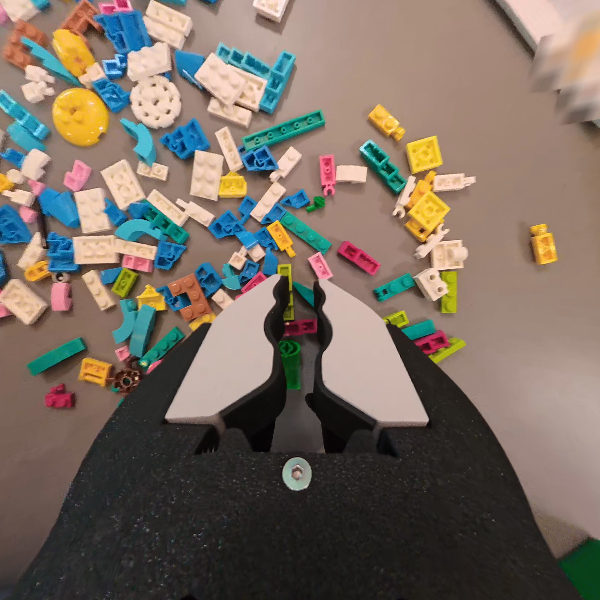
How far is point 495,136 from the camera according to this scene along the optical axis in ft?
0.468

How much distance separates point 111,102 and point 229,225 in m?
0.099

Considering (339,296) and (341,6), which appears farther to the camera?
(341,6)

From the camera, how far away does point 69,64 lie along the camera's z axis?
0.452 feet

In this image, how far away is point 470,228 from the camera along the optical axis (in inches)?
5.74

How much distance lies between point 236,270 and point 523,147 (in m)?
0.179

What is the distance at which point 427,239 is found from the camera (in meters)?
0.142

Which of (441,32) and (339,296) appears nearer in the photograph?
(339,296)

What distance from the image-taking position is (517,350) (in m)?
0.149

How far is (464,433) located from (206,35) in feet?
0.729

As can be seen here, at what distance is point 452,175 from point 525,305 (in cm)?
8.7

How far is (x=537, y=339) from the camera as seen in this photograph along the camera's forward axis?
0.485ft

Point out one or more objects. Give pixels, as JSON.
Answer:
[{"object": "green cylinder", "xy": [290, 363]}, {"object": "lime plate", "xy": [290, 312]}]

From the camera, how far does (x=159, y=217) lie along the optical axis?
14.5 cm

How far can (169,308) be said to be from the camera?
0.507ft

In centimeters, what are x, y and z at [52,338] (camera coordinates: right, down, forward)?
(-15.5, 2.4, 15.7)

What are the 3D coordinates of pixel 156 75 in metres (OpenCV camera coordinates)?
(-0.081, -0.127, 0.142)

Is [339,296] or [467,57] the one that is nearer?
[339,296]
